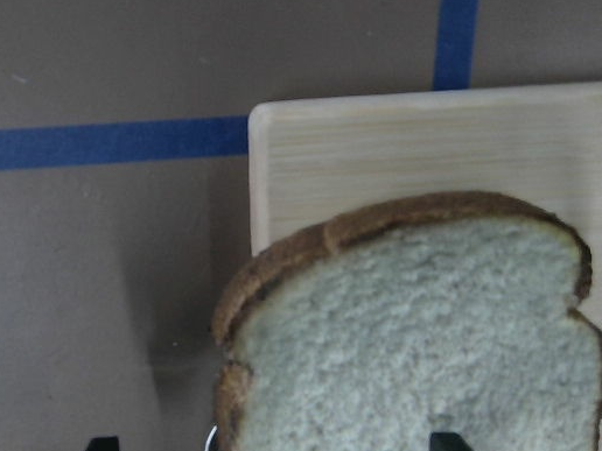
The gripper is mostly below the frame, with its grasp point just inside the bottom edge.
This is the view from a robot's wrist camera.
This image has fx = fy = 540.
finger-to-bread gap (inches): 2.3
